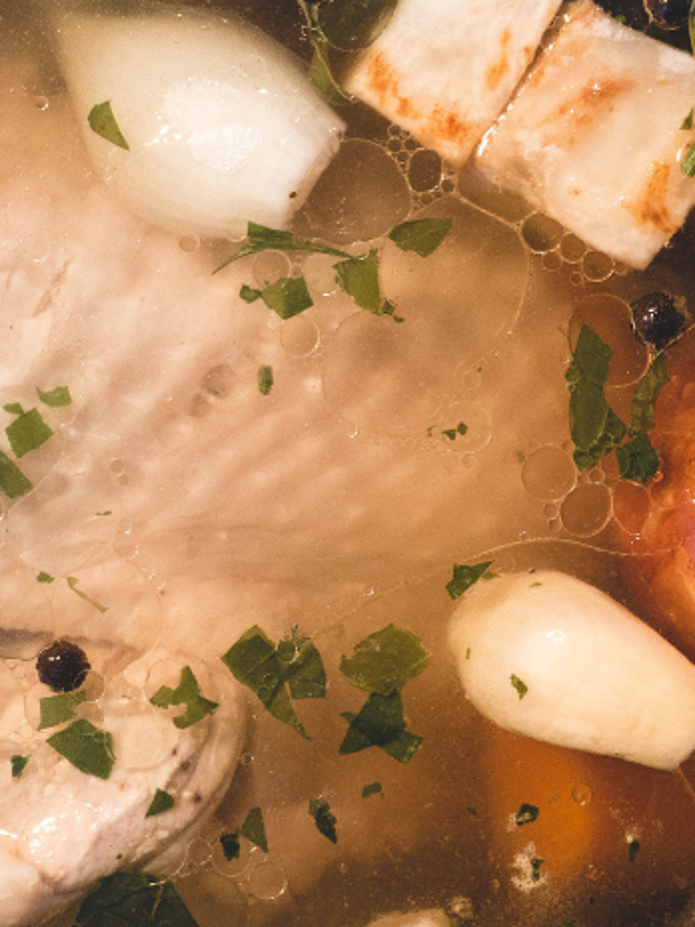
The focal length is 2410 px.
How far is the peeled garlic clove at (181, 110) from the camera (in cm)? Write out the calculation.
Edges: (78, 121), (341, 121)
Real span ≈ 3.2 cm
Apparent span = 341 − 78 = 263 px
Depth = focal length × real span / apparent span = 2410 × 3.2 / 263 = 29.3 cm
